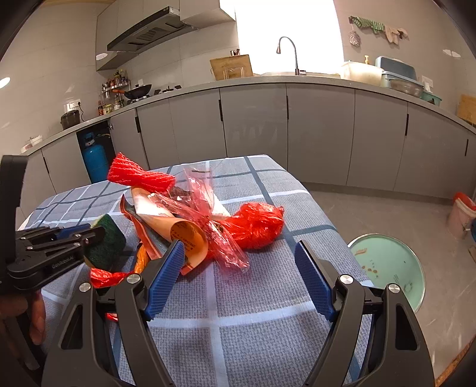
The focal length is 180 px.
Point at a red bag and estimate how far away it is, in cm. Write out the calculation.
Pixel: (256, 223)
Edges: (243, 204), (270, 242)
Apparent span = sqrt((270 - 243)^2 + (242 - 204)^2) = 47 px
Actual span ≈ 5.8 cm
Distance = focal length * actual span / apparent span = 180 * 5.8 / 47 = 22.2 cm
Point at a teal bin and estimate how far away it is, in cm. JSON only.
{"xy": [387, 261], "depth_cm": 31.6}
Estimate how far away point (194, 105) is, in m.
1.152
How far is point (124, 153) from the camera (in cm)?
158.5
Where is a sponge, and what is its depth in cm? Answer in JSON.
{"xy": [101, 254], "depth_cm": 16.5}
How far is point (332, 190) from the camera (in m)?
1.167
